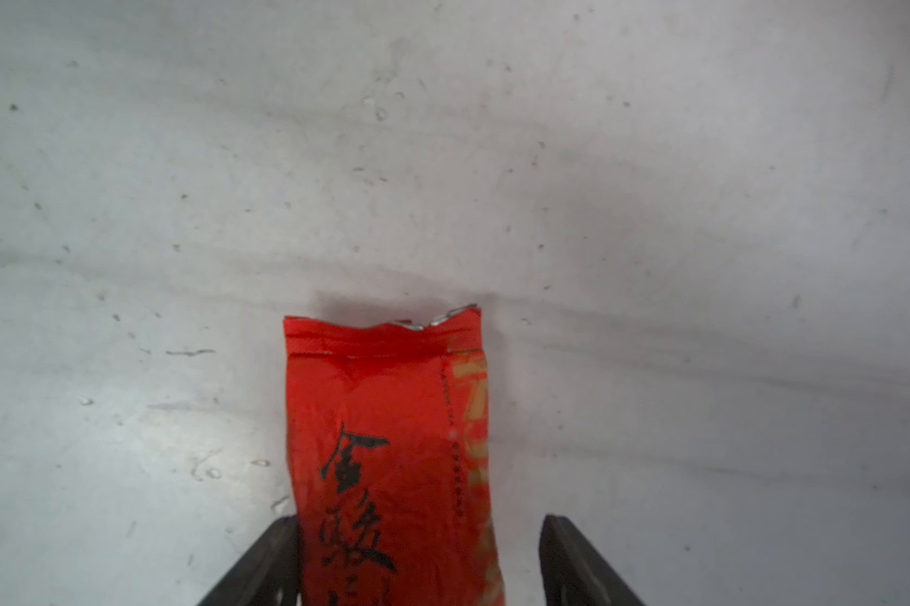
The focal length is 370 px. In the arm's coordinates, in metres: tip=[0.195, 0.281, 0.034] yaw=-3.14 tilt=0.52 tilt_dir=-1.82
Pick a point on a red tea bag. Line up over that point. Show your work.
Red tea bag: at (383, 431)
Spot straight below the gripper: (424, 537)
Offset right in the picture ≈ -0.011 m
Offset up in the picture ≈ 0.027 m
Picture right, in the arm's axes = (cos(yaw), sin(yaw)) = (cos(-3.14), sin(-3.14)) = (-1.000, -0.002)
Picture up, in the arm's axes = (-sin(yaw), cos(yaw)) = (0.002, -1.000)
Move = offset right × picture right + offset up × picture up = -0.011 × (-1.000, -0.002) + 0.027 × (0.002, -1.000) = (0.011, -0.027) m
Target = tip + move = (0.195, 0.281) + (0.011, -0.027) = (0.206, 0.254) m
Length of the move = √(0.011² + (-0.027)²) = 0.029 m
Lined up to begin with (within 0.02 m)? 0.029 ≥ 0.02, so no
